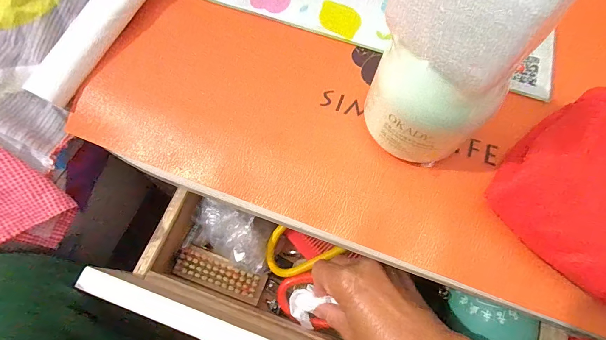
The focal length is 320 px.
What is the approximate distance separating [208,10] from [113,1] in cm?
7.4

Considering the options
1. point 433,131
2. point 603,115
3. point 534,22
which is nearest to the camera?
point 534,22

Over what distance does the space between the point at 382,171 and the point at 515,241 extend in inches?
4.00

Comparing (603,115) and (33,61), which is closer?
(603,115)

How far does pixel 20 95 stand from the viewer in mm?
245

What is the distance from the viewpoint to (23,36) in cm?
25.0

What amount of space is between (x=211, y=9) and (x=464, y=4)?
221 millimetres

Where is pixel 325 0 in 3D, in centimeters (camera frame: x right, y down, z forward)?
(2.0, -15.5, 29.2)

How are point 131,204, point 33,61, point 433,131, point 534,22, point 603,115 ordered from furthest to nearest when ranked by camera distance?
point 131,204
point 33,61
point 603,115
point 433,131
point 534,22

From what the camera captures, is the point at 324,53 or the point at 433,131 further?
the point at 324,53

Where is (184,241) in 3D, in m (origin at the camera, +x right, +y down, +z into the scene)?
(-0.125, 0.076, 0.339)

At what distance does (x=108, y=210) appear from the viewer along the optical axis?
33.8cm

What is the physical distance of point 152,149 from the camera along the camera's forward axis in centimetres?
24.0

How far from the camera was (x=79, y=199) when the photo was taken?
0.995 feet

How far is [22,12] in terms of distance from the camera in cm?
24.7

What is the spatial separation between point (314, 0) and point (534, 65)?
198mm

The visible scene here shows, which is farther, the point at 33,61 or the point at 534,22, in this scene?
the point at 33,61

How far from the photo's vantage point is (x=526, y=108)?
257 millimetres

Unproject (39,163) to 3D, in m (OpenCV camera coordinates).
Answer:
(-0.194, -0.005, 0.237)

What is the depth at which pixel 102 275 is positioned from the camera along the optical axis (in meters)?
0.245

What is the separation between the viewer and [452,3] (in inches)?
5.46

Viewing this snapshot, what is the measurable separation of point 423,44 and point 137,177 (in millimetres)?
328

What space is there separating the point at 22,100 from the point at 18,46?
0.140 feet
